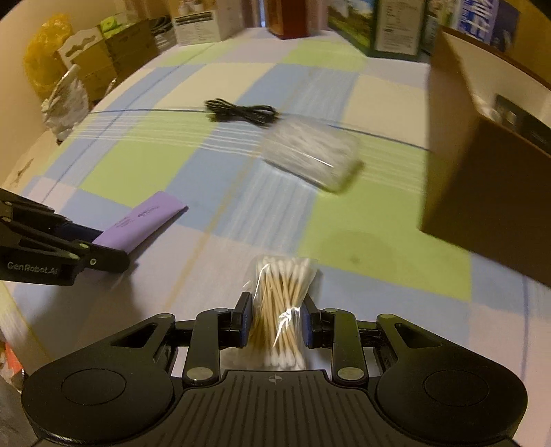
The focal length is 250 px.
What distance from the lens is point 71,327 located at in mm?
166

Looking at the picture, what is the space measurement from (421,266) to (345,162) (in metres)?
0.108

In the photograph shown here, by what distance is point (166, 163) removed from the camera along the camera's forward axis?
0.260 meters

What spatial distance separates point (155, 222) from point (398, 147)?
0.258 meters

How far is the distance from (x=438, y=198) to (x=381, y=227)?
0.054 metres

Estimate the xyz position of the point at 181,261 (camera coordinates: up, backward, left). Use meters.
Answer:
(-0.018, -0.194, 0.074)

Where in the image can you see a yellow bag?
(45, 55)

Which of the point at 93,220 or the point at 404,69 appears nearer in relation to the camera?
the point at 93,220

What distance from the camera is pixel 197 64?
0.413 m

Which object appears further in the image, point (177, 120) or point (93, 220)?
point (177, 120)

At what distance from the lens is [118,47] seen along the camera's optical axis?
0.762 metres

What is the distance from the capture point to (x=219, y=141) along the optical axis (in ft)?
0.893

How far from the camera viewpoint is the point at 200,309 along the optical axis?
0.172 m

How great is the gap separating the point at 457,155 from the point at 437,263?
89 millimetres

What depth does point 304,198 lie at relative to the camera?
0.715 ft

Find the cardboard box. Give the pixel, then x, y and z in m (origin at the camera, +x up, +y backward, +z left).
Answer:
(482,154), at (0.048, -0.108, -0.121)

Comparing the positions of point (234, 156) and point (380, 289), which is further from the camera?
point (234, 156)

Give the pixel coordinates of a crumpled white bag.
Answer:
(67,102)

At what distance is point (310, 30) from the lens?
490 mm

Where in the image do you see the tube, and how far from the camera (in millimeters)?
[144, 224], 202 millimeters

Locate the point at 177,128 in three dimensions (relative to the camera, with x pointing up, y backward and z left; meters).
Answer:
(0.143, -0.298, 0.127)
